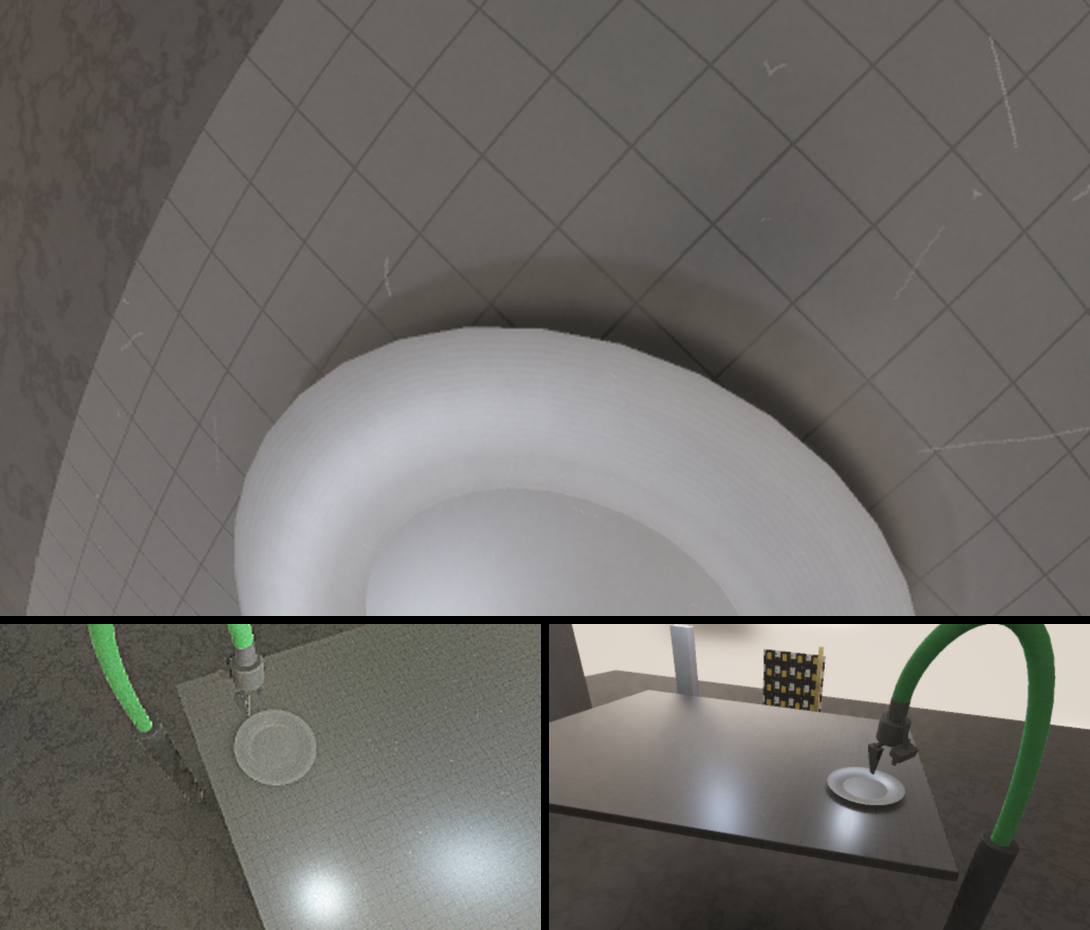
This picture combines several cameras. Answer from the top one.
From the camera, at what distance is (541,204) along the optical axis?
0.664ft

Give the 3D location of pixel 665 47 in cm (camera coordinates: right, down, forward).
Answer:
(3.0, -7.1, 18.4)

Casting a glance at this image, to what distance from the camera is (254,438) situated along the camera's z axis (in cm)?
25.2

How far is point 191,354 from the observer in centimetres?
25.4

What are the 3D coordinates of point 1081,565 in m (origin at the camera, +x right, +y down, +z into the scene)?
(0.167, 0.081, 0.171)

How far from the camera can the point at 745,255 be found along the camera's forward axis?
0.616ft

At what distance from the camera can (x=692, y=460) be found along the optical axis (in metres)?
0.19

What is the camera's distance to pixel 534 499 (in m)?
0.22

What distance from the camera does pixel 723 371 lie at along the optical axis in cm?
19.5

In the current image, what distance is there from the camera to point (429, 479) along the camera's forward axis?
0.732 feet

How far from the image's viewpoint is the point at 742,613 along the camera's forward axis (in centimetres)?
20.3

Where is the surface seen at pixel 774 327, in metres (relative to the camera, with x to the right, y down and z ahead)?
(0.062, 0.005, 0.189)
